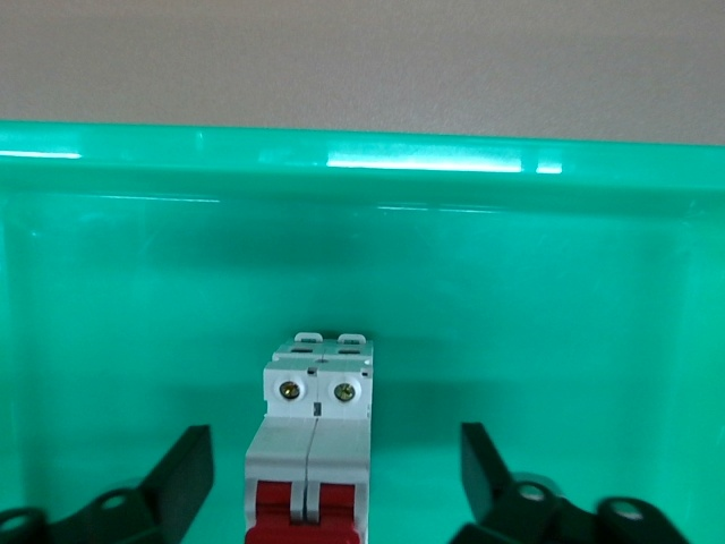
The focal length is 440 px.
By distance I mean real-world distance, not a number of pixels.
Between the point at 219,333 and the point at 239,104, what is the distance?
93mm

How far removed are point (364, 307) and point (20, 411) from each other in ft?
0.520

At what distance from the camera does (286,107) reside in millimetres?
171

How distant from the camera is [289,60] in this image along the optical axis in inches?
6.62

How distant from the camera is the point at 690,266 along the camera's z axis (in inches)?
6.69

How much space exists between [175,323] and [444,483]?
135 mm

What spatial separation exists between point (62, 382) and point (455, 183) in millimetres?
185

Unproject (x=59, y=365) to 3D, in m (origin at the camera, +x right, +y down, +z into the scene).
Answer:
(-0.132, 0.040, 0.188)

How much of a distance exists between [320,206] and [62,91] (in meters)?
0.111

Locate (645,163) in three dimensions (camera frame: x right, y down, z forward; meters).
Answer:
(0.090, -0.035, 0.140)

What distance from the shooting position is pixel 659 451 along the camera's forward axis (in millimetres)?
183

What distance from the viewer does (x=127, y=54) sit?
16.9 centimetres

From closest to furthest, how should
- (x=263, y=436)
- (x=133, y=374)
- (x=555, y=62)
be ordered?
1. (x=263, y=436)
2. (x=555, y=62)
3. (x=133, y=374)

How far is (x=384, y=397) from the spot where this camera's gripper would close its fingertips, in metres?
0.030

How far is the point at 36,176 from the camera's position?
16.2 centimetres

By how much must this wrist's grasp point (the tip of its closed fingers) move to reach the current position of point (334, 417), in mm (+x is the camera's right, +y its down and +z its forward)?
(1, -13, -21)

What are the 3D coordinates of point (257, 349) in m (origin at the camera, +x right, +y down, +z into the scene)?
(-0.045, 0.032, 0.184)

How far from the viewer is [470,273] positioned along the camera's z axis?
0.177 meters

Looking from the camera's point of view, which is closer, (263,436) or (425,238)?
(263,436)

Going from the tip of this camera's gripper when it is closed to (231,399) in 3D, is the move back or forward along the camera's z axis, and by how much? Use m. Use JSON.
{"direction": "forward", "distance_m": 0.024}

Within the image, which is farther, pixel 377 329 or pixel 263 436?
pixel 377 329

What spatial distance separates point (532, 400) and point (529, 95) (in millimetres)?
123

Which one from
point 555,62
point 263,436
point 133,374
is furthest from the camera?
point 133,374

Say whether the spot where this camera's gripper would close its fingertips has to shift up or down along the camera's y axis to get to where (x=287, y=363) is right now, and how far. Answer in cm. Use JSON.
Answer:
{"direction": "up", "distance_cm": 3.0}

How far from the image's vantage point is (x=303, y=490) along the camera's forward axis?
0.122 metres

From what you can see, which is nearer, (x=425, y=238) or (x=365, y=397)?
(x=365, y=397)

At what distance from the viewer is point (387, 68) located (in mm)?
168
